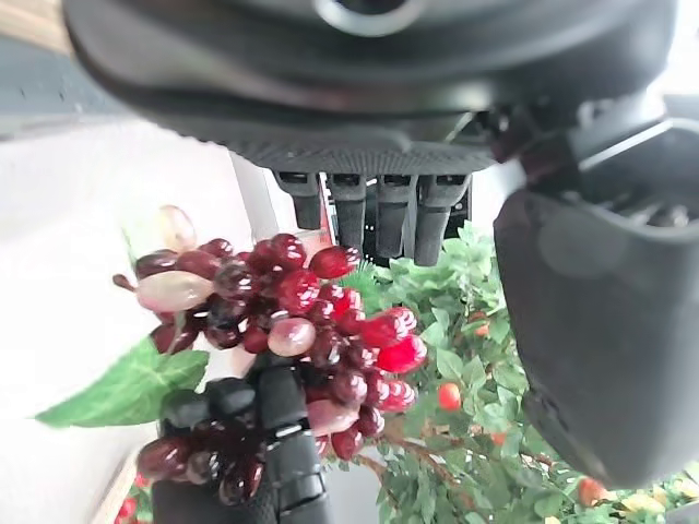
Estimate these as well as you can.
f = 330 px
Q1. checking depth order, the spot at pixel column 658, row 444 or the spot at pixel column 345, row 204 nearer the camera?
Options: the spot at pixel column 658, row 444 | the spot at pixel column 345, row 204
A1. the spot at pixel column 658, row 444

Q2. If I'm looking through this camera, how far away is the spot at pixel column 564, row 417?
Options: 17 centimetres | 9 centimetres
A2. 9 centimetres

Q3. Report the point-to-point distance between the spot at pixel column 303, row 405 and the spot at pixel column 564, row 417.
Options: 6 centimetres | 12 centimetres
A3. 12 centimetres

Q4. Estimate depth: the spot at pixel column 260, row 141.
Options: 9 centimetres | 4 centimetres | 15 centimetres | 6 centimetres
A4. 6 centimetres

Q5. What's the depth to the spot at pixel column 296, row 159?
Options: 12 centimetres | 20 centimetres | 7 centimetres
A5. 7 centimetres

